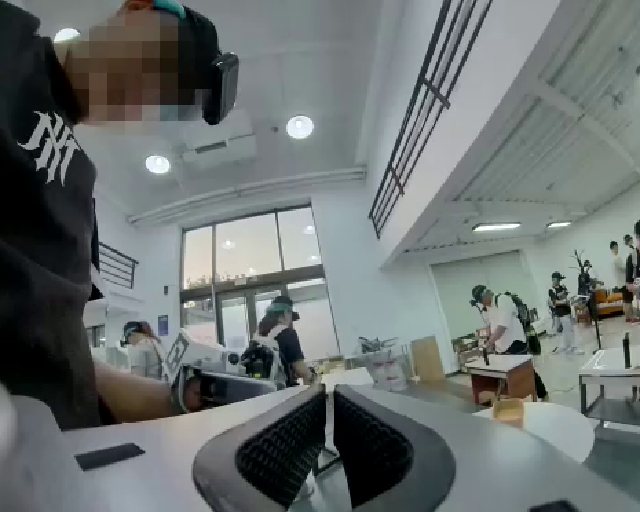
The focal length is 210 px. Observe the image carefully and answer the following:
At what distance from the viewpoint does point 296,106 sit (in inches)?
148.54

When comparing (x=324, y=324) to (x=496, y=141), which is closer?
(x=496, y=141)

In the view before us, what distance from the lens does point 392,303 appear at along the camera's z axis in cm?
406.7

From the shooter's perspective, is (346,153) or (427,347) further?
(346,153)

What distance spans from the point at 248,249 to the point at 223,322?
1755mm

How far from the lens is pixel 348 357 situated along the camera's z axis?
334.7cm

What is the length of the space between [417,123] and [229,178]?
13.693ft

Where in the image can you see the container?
[509,410]

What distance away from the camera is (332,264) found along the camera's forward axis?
4.416 metres

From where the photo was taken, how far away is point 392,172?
10.724 ft

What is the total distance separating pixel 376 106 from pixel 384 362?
178.35 inches

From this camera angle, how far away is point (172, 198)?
4.591 meters

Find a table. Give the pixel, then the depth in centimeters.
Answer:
(500,370), 129.5 centimeters

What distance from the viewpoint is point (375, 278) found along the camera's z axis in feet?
14.051

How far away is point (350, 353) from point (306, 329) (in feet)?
3.374

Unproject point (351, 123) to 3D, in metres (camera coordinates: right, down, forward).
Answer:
(0.661, -2.943, 4.237)

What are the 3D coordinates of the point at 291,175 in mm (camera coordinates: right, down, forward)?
(-671, -1870, 4725)

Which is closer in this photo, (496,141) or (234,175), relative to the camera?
(496,141)

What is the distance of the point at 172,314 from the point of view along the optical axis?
3928 millimetres
